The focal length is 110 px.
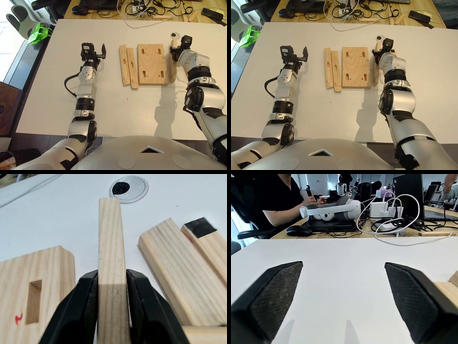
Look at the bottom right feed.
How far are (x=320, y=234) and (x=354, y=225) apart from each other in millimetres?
165

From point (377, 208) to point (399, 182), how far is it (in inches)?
15.59

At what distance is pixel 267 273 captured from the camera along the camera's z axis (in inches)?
2.55

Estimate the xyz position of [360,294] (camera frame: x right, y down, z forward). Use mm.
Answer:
(30, 58, 191)

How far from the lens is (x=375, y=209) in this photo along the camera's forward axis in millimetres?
511

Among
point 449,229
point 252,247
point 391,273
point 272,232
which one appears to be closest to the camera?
point 391,273

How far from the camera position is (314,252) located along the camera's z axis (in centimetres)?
33.6

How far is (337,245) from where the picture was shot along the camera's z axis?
373 millimetres

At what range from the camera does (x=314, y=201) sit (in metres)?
0.841

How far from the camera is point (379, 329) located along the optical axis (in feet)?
0.467

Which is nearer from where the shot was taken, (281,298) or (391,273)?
(281,298)

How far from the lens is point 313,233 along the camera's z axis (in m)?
0.490

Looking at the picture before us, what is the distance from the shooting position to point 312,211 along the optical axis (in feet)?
1.748

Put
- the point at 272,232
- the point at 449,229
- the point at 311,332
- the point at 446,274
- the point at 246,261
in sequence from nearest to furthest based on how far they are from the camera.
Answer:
1. the point at 311,332
2. the point at 446,274
3. the point at 246,261
4. the point at 449,229
5. the point at 272,232

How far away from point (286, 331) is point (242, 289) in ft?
0.485

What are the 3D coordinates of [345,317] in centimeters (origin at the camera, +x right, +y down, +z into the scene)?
(0.2, 8.2, 15.8)

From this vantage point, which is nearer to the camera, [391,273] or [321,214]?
[391,273]

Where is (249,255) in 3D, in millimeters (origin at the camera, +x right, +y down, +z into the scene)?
(-291, -18, 332)

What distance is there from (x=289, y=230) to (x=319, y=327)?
1.482ft

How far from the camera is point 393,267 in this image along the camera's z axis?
85 mm

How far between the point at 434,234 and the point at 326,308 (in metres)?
0.509

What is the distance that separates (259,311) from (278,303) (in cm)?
1.4
